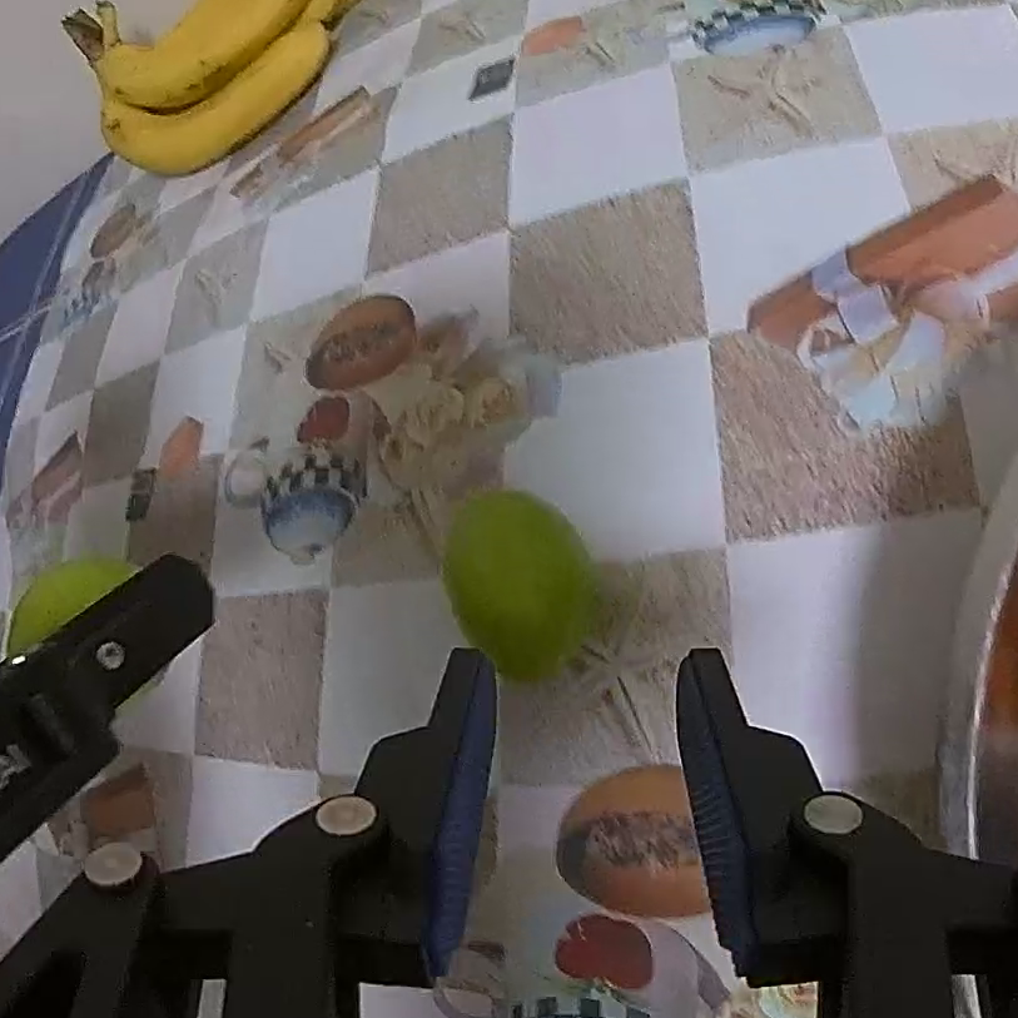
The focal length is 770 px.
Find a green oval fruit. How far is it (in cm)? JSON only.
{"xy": [515, 561], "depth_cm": 18.1}
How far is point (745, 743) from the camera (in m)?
0.090
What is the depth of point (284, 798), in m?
0.221
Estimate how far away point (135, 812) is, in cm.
24.9
